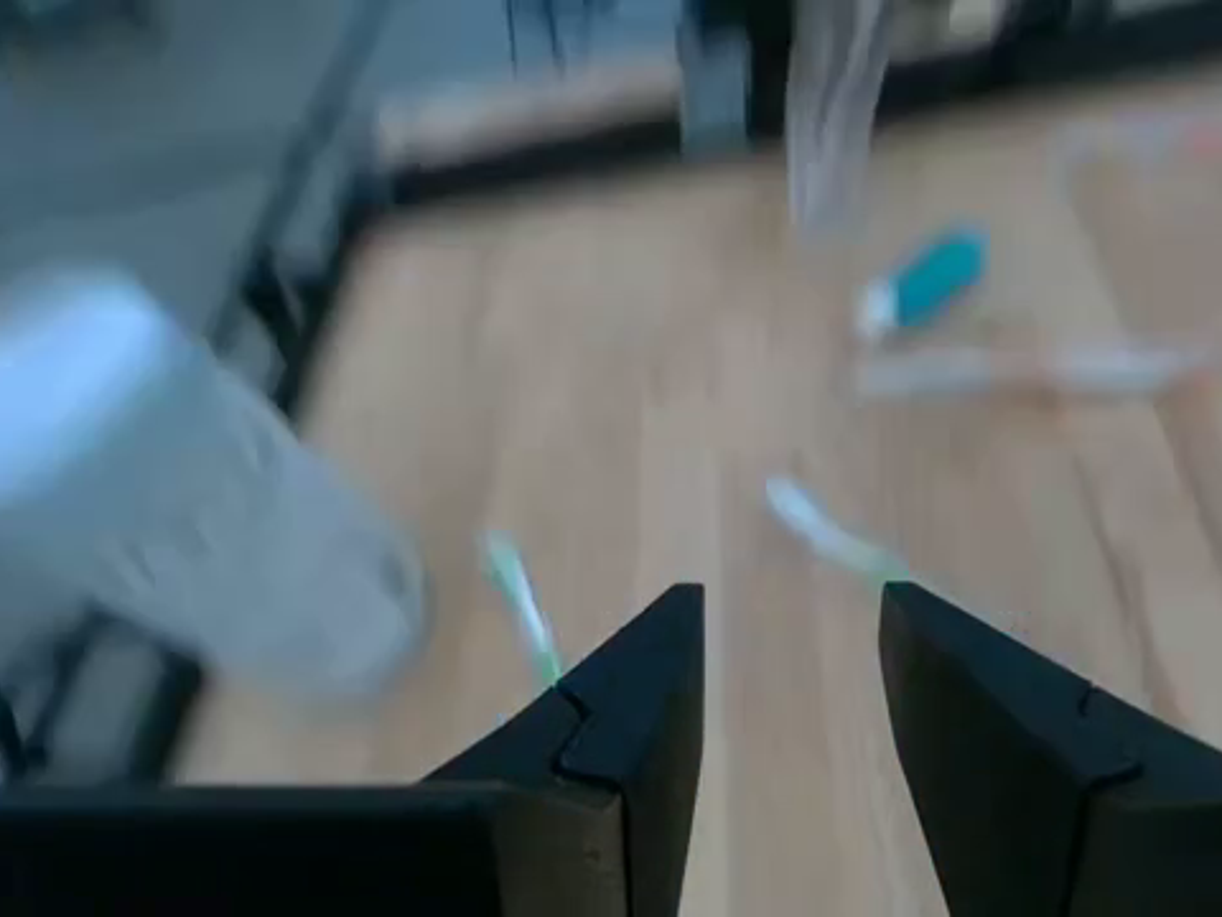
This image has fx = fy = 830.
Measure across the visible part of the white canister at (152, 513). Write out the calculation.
Actual size ~ 9.9 cm
Edges: (83, 591), (260, 394)
Size in pixels = sqrt((260 - 83)**2 + (591 - 394)**2) = 265 px
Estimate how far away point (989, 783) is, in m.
0.073
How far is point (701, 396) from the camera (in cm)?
50.1
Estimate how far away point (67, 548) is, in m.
0.298
